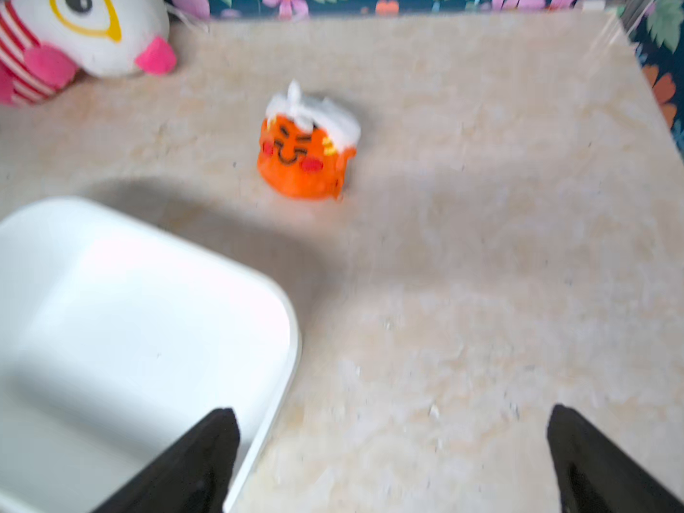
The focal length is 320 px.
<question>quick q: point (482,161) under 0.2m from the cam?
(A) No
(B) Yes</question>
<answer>A</answer>
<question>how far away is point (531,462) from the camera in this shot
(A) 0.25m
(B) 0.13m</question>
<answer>A</answer>
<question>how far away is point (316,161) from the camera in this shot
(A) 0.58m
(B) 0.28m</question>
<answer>B</answer>
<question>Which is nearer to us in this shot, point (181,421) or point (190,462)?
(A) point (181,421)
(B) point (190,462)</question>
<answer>B</answer>
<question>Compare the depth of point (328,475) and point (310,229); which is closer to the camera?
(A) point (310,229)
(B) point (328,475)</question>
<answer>B</answer>
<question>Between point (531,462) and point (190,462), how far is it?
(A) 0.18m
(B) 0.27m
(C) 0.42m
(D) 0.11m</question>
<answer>B</answer>
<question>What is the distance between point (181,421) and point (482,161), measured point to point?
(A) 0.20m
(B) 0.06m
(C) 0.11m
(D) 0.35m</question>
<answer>D</answer>
